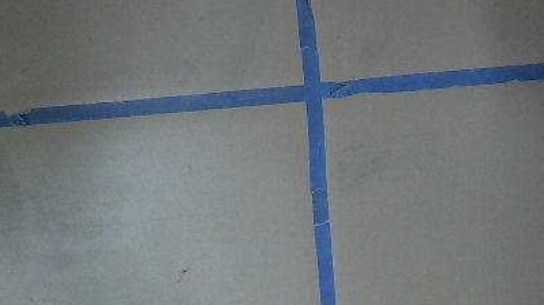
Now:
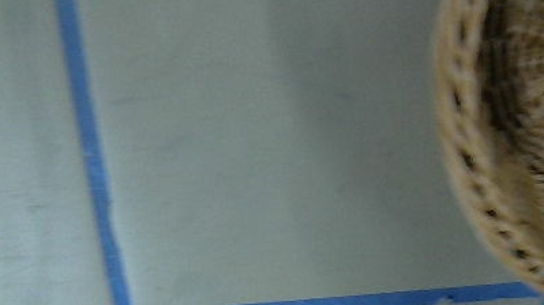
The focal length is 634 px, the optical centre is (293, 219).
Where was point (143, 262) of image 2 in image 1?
[334, 30]
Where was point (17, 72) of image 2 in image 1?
out of view
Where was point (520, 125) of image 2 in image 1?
out of view
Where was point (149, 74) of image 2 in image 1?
out of view
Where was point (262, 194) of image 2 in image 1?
out of view
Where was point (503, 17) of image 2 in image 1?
out of view
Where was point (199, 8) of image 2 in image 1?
out of view
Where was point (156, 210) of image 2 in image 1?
out of view
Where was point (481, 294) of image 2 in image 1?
out of view
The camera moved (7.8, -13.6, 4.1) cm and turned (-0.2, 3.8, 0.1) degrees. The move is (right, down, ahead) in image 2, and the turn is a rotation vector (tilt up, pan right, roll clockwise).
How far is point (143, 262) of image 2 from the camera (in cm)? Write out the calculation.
Same point in image 1: (334, 30)
Lens distortion: small
With the camera's turn undone = (334, 30) rotated by (0.2, -3.8, -0.1) degrees = (292, 28)
Parallax in y = 28 - 262 = -234 px
Pixels from centre = 28 - 219 = -191 px
Depth = (focal length × move down - pixels from centre × move ahead) / parallax = (634 × (-13.6) - (-191) × 4.1) / (-234) = (-8622.4 - (-783.1)) / (-234) = -7839.3 / (-234) = 33.5 cm
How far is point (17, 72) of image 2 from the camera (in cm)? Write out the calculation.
Same point in image 1: out of view, so can't triangulate
Depth ≈ 30.3 cm
